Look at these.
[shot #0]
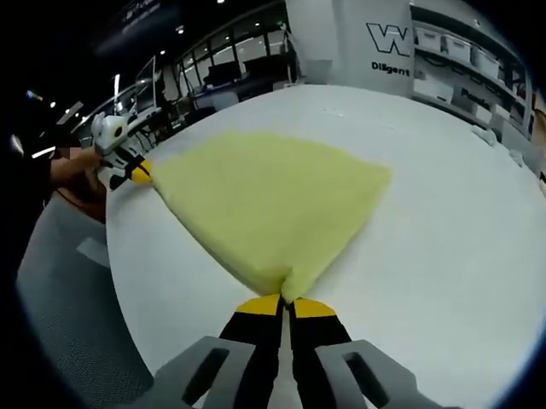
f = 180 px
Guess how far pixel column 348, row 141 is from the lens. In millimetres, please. 287 millimeters or so.
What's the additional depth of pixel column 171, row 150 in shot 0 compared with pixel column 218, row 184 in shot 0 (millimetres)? Around 194 millimeters deeper.
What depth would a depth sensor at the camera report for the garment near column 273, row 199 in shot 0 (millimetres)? It's about 193 millimeters away.
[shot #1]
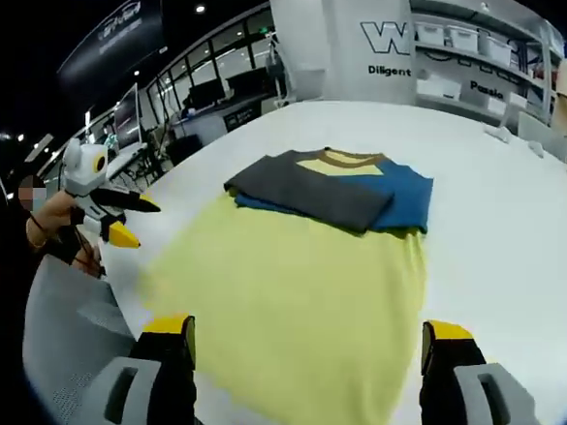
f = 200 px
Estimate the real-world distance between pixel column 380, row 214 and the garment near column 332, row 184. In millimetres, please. approx 102 millimeters
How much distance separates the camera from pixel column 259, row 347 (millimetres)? 154 millimeters or so.
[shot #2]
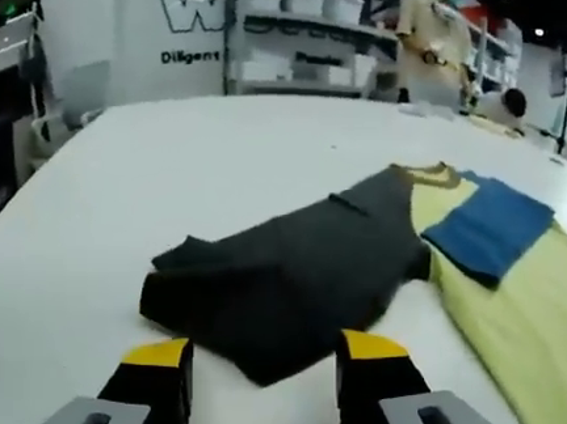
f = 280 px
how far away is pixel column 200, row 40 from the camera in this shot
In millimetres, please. Maybe 2045 millimeters.
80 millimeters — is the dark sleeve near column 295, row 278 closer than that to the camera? no
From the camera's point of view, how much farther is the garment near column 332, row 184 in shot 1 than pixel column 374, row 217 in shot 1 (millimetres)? By about 83 millimeters.
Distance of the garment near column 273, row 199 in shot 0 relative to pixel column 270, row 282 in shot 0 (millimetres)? My estimate is 92 millimeters.
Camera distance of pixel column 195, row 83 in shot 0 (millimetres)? Somewhere near 3933 millimeters.
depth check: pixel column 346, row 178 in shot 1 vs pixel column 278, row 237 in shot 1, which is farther Pixel column 346, row 178 in shot 1 is further.
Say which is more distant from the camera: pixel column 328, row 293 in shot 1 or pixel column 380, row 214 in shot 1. That would be pixel column 380, row 214 in shot 1.
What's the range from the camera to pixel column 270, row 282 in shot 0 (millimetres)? 130 millimeters, roughly.
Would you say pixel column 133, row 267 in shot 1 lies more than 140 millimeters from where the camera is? yes
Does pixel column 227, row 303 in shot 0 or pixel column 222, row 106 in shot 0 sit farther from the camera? Pixel column 222, row 106 in shot 0 is deeper.
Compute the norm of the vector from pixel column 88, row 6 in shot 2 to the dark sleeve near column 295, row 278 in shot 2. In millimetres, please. I'd say 2440 millimeters.
